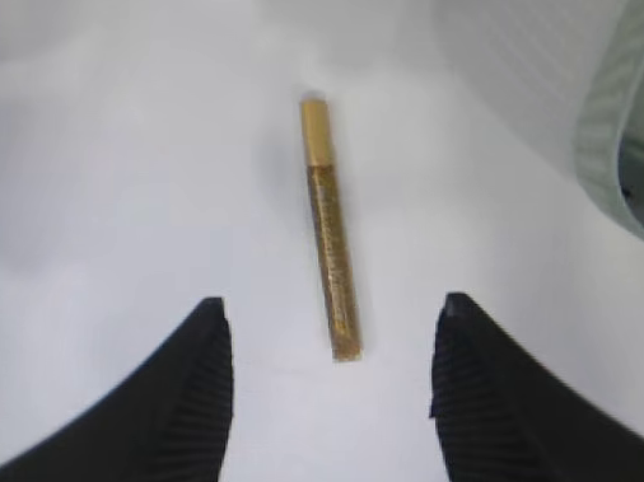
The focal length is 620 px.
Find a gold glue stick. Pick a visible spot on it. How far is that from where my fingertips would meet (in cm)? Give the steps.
Where the fingertips would meet: at (329, 312), depth ≈ 12.1 cm
Gold glue stick: at (330, 237), depth ≈ 29.7 cm
Ahead = object depth − fingertip depth = 29.7 − 12.1 = 17.6 cm
Right of the fingertips ≈ -0.1 cm
Down from the fingertips ≈ 0.1 cm
Straight-line distance = √(ahead² + right² + down²) = √(17.6² + (-0.1)² + 0.1²) = 17.6 cm
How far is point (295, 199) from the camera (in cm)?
30.8
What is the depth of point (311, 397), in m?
0.312
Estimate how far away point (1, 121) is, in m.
0.321
